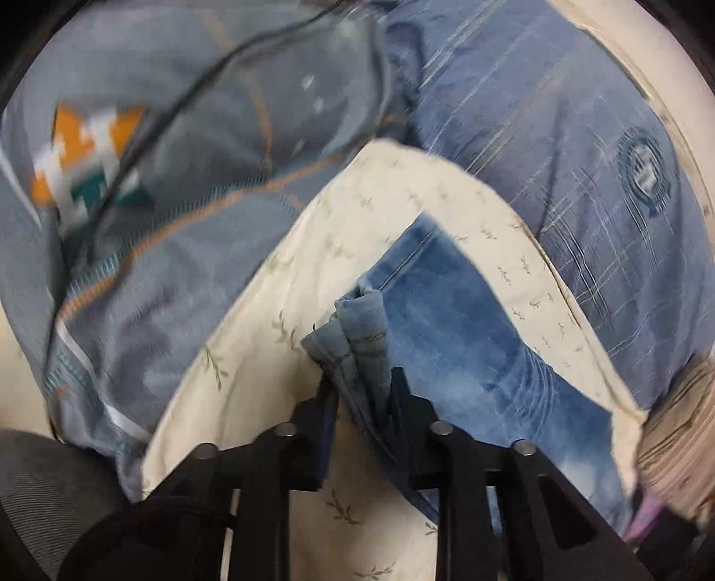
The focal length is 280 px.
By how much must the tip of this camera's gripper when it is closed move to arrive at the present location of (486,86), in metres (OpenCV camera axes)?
(0.193, -0.355, 0.157)

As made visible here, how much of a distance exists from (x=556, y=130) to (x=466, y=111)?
142 millimetres

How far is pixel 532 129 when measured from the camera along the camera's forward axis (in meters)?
0.285

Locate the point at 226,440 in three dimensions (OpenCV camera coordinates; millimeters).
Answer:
(-70, 74, 121)

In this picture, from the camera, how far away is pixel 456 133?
0.326 metres

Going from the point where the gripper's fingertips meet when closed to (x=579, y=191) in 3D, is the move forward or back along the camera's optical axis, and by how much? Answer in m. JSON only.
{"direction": "forward", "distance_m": 0.153}

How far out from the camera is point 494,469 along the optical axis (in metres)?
0.061

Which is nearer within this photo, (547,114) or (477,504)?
(477,504)

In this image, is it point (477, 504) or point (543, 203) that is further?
point (543, 203)

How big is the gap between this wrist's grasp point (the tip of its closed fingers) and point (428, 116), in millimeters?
376

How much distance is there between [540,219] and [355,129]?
0.286 metres

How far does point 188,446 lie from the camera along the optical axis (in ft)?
0.360

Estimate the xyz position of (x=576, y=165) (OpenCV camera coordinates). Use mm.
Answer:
(320, -198, 274)

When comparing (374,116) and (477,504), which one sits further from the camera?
(374,116)

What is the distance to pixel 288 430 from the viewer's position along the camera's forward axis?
75 mm

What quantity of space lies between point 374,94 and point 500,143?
0.643 ft

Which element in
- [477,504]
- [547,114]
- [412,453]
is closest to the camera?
[477,504]

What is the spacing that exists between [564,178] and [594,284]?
0.165 metres

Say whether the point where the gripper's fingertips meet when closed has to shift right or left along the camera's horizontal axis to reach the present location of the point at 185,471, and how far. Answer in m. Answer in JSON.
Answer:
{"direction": "left", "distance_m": 0.046}

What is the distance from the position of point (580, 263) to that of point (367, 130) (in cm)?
36.6

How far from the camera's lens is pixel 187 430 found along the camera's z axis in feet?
0.373

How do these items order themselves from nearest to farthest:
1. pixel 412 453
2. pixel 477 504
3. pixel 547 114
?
pixel 477 504, pixel 412 453, pixel 547 114

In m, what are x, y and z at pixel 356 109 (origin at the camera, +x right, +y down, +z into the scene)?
(-0.002, -0.260, 0.314)

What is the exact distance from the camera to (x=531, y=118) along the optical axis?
0.280m

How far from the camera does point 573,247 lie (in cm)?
31.0

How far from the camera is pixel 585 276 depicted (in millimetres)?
313

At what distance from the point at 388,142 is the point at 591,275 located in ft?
1.195
